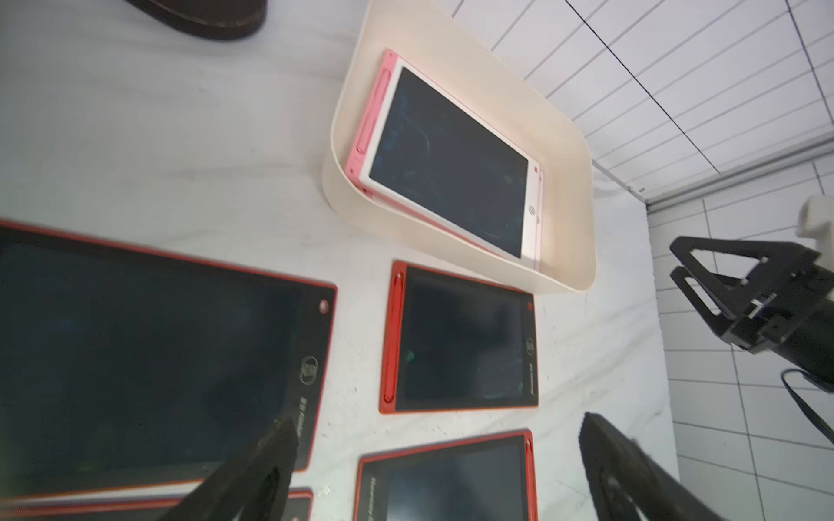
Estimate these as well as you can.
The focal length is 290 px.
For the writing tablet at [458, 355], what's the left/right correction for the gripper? right by 34 mm
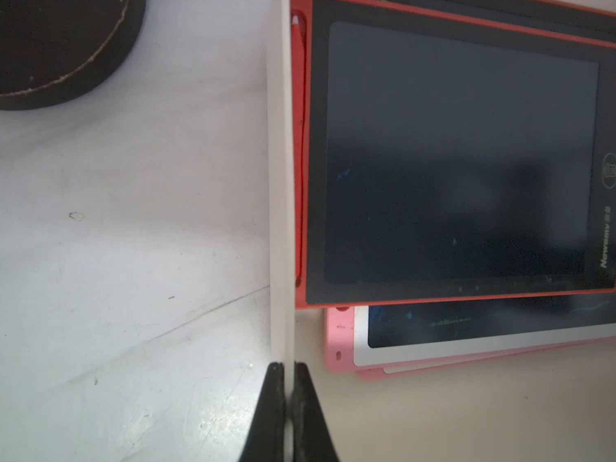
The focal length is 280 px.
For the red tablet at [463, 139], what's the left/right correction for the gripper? right by 94 mm
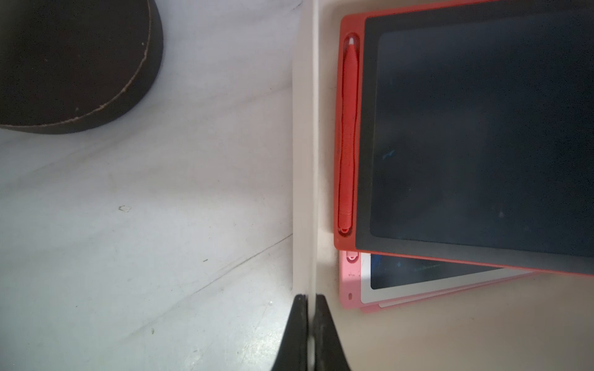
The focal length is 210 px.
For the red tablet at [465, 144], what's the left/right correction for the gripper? right by 88 mm
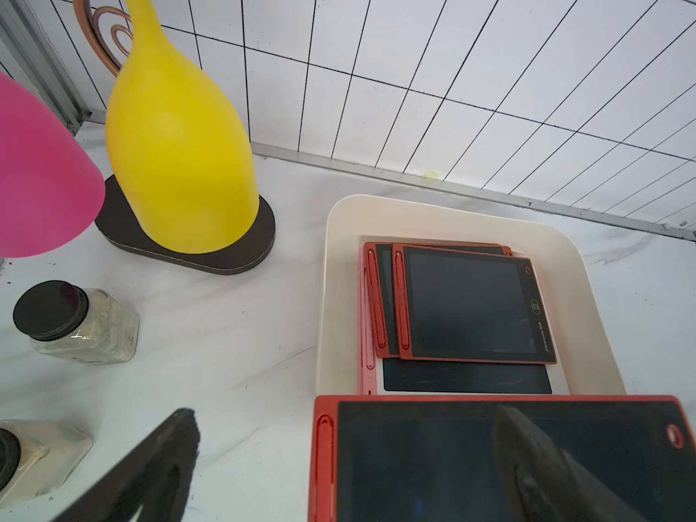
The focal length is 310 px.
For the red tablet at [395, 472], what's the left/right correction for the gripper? right by 33 mm
